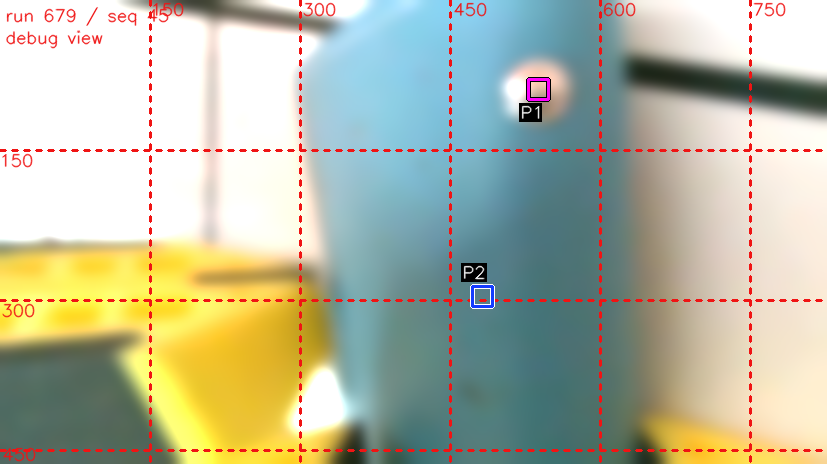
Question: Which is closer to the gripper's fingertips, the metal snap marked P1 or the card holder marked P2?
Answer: The card holder.

